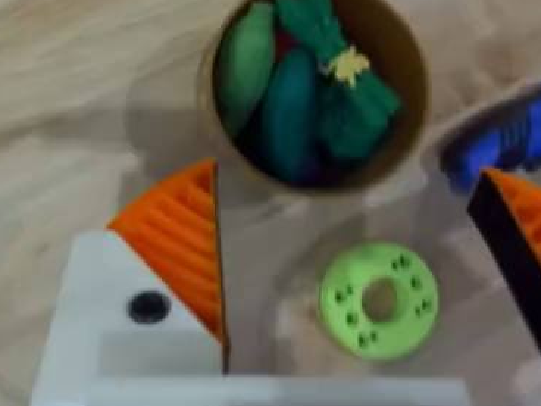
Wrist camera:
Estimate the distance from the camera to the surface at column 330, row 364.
16.6 in

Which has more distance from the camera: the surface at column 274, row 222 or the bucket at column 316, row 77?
the surface at column 274, row 222

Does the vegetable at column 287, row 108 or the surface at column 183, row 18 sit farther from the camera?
the surface at column 183, row 18

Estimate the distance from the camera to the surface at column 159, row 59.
16.6 in

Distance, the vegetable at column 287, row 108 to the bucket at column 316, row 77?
1.4 in

